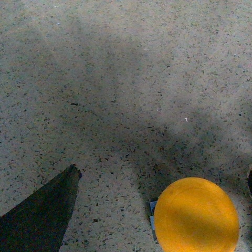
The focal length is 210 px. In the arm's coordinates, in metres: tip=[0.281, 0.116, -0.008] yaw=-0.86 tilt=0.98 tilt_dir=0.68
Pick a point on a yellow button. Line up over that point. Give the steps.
Yellow button: at (196, 215)
Spot straight below the gripper: (148, 195)
Offset right in the picture ≈ 0.014 m
Offset up in the picture ≈ -0.020 m
Picture right, in the arm's axes = (cos(yaw), sin(yaw)) = (cos(-0.86), sin(-0.86)) = (0.652, -0.758)
Picture up, in the arm's axes = (-sin(yaw), cos(yaw)) = (0.758, 0.652)
Move = offset right · picture right + offset up · picture up = 0.014 · (0.652, -0.758) + (-0.020) · (0.758, 0.652) = (-0.006, -0.024) m
New position = tip + move = (0.281, 0.116) + (-0.006, -0.024) = (0.275, 0.092) m
Length of the move = √((-0.006)² + (-0.024)²) = 0.025 m
Lined up before the move (within 0.02 m)? 0.025 ≥ 0.02, so no
